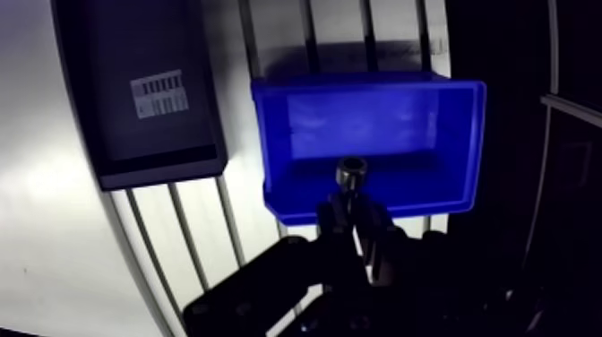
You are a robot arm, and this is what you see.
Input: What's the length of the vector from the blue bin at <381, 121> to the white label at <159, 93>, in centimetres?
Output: 19.7 centimetres.
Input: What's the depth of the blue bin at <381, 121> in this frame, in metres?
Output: 0.297 metres.
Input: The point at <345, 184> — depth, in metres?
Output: 0.166 metres.
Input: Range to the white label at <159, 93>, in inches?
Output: 11.1 inches.
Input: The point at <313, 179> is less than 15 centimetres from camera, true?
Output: No.
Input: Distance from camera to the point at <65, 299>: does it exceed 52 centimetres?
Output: No.
